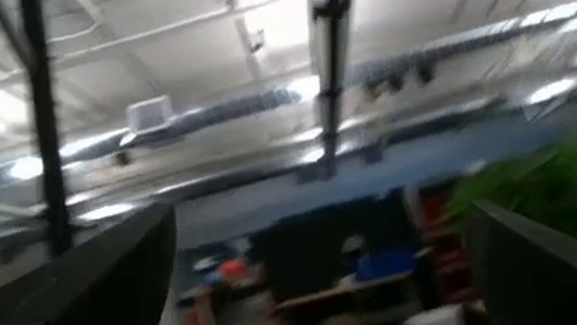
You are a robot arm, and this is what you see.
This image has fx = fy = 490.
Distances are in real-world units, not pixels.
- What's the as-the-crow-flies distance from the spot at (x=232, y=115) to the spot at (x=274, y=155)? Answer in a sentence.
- The 3D distance between the spot at (x=232, y=115) and the spot at (x=274, y=155) comes to 3.6 feet.
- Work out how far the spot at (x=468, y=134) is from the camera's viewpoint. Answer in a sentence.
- The spot at (x=468, y=134) has a depth from the camera of 16.6 feet.
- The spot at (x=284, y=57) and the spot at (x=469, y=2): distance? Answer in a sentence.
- The 3D distance between the spot at (x=284, y=57) and the spot at (x=469, y=2) comes to 5.0 feet.
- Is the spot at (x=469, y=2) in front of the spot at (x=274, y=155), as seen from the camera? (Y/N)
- Y.
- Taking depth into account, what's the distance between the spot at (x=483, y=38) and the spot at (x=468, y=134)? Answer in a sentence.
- The straight-line distance between the spot at (x=483, y=38) and the spot at (x=468, y=134) is 4.1 feet.
